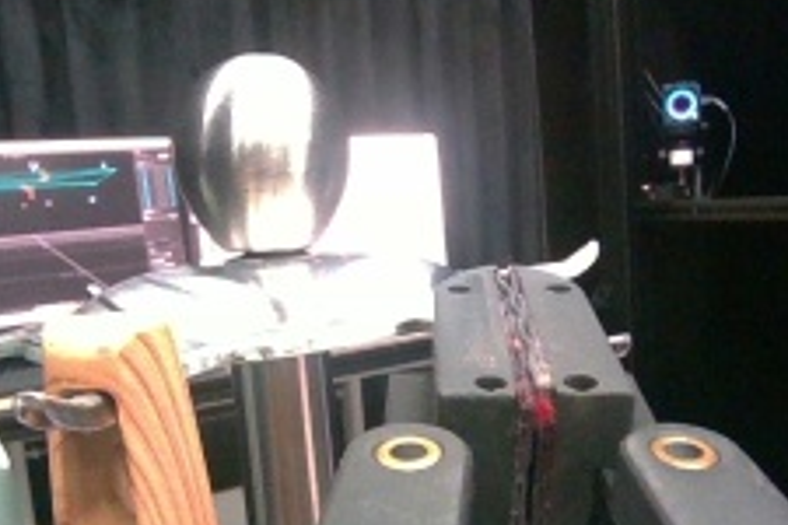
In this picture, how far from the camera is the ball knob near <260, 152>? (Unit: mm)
Around 128 mm.

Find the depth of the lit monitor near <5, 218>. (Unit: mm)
It's roughly 1417 mm from the lens.

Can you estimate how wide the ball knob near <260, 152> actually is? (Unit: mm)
25 mm or so.

